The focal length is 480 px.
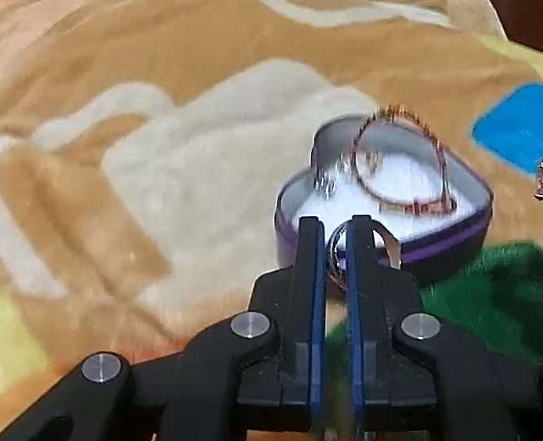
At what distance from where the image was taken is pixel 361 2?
1.217 feet

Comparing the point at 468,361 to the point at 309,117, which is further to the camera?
the point at 309,117

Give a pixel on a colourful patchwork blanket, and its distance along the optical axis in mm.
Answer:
[63, 115], 278 mm

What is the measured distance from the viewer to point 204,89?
0.955ft

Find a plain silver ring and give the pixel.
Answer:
(332, 256)

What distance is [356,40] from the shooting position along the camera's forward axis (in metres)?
0.330

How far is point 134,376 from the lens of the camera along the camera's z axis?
79 mm

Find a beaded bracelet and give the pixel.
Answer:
(400, 166)

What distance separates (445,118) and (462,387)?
0.253 meters

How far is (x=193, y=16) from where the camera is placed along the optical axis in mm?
313

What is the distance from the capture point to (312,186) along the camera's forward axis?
23.3cm

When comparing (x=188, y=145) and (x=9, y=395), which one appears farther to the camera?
(x=188, y=145)

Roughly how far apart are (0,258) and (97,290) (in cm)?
5.8

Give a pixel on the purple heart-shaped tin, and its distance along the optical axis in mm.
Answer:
(461, 227), 199 mm

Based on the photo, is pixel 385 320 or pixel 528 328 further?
pixel 528 328

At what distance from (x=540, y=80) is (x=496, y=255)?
18.0 cm

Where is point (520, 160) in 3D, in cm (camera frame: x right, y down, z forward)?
(15.0, -3.1, 26.3)

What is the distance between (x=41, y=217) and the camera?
0.233m

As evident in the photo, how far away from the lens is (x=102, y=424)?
0.063 metres

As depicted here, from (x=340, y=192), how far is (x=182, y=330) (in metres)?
0.102

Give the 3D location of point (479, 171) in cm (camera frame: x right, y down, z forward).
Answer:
(12.0, -2.6, 26.1)
